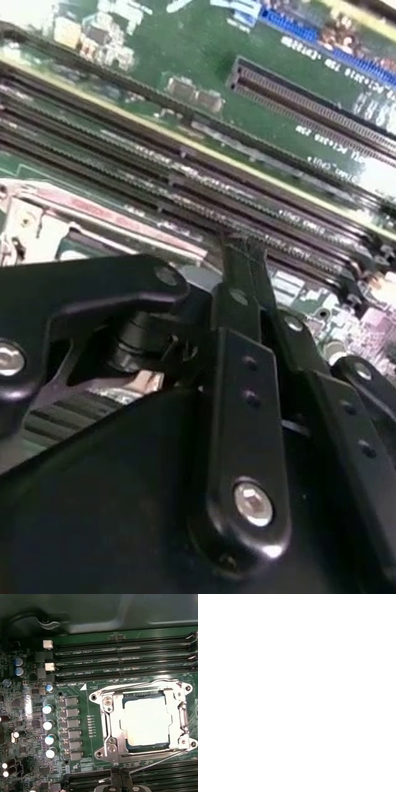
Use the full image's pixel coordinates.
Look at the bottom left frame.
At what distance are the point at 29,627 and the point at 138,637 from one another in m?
0.10

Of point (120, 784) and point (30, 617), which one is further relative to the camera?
point (30, 617)

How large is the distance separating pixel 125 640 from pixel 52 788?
0.15 m

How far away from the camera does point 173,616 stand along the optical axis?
0.552 feet

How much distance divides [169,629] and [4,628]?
149 millimetres

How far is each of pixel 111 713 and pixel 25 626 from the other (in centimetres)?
10.8

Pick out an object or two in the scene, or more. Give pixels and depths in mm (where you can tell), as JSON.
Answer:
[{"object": "cpu cover", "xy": [114, 745], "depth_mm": 172}, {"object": "thin wire locking lever", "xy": [157, 761]}]

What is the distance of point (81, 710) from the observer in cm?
17.9

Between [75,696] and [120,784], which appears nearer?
[120,784]

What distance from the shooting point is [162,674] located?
0.18m

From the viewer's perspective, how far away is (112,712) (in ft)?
0.57

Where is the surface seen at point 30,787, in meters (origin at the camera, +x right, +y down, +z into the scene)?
(-0.066, 0.091, 0.175)

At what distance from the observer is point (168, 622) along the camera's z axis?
178 millimetres

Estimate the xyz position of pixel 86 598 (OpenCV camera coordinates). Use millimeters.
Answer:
(-9, -67, 133)

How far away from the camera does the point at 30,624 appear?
16.0 centimetres

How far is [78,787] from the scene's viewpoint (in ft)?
0.56

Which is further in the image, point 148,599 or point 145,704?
point 145,704

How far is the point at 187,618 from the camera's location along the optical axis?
0.17m
